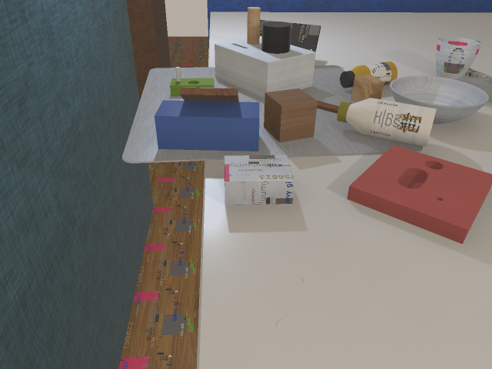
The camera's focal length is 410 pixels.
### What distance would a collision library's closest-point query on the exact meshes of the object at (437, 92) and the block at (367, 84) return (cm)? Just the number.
1.1

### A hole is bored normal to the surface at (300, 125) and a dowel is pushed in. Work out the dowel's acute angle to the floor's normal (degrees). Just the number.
90

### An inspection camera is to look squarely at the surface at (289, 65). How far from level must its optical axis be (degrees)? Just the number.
0

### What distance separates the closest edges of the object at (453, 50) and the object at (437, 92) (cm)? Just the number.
13.3

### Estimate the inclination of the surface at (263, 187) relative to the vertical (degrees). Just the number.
0

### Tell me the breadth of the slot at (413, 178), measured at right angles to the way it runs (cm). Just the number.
2.7

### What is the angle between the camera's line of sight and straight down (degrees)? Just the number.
58

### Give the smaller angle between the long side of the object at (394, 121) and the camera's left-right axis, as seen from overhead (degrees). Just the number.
26

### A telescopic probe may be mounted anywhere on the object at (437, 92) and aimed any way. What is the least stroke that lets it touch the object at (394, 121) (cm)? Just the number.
2.4

